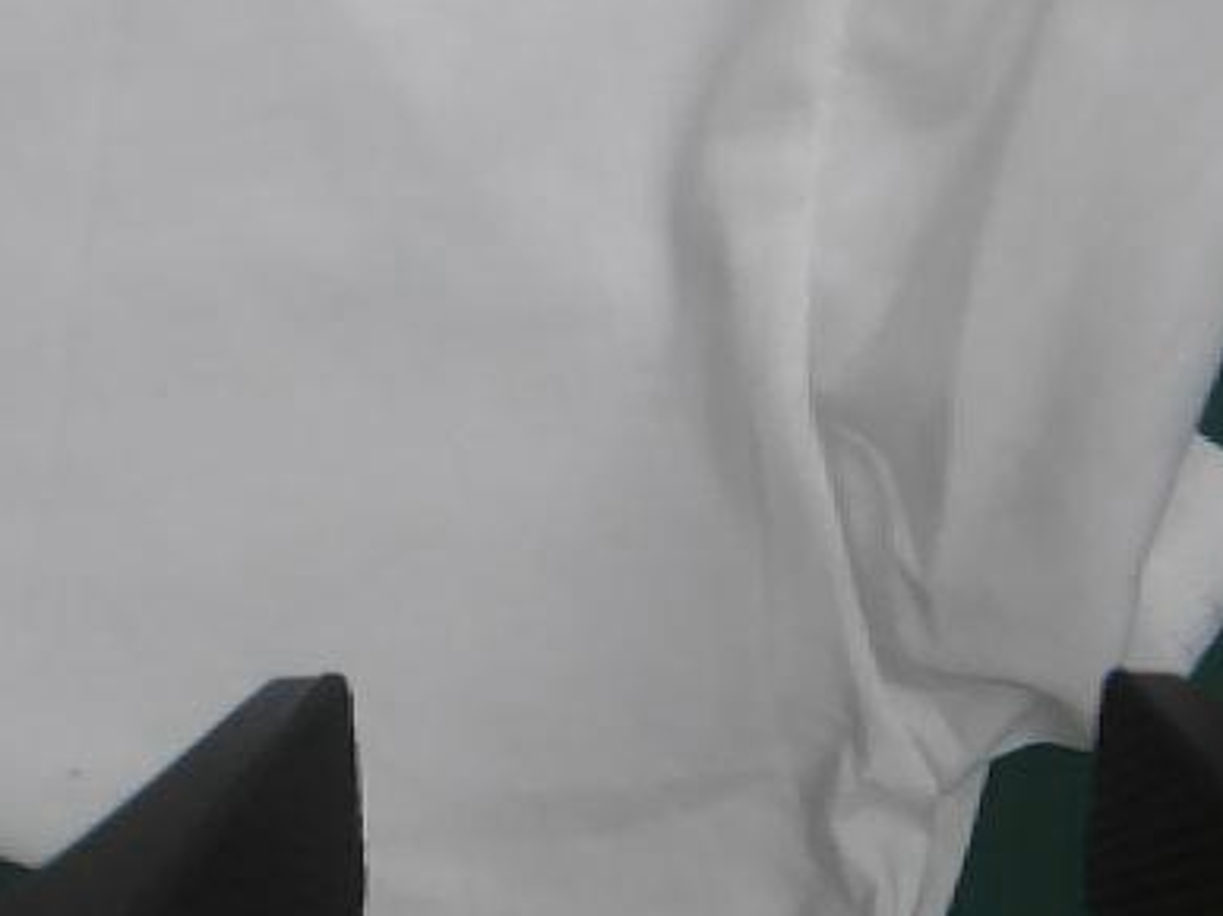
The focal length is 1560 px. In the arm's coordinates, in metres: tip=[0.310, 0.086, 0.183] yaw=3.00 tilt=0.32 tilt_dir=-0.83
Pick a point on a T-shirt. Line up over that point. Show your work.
T-shirt: pixel (576, 219)
Spot straight below the gripper: (864, 529)
Gap right in the picture ≈ -0.046 m
Gap up in the picture ≈ 0.037 m
Picture right, in the arm's axes = (cos(yaw), sin(yaw)) = (cos(3.00), sin(3.00)) = (-0.990, 0.141)
Picture up, in the arm's axes = (-sin(yaw), cos(yaw)) = (-0.141, -0.990)
Move = gap right × picture right + gap up × picture up = -0.046 × (-0.990, 0.141) + 0.037 × (-0.141, -0.990) = (0.040, -0.043) m
Target = tip + move = (0.310, 0.086) + (0.040, -0.043) = (0.350, 0.043) m
Distance to move = √(0.040² + (-0.043)²) = 0.059 m
Already lined up (within 0.02 m)? 0.059 ≥ 0.02, so no
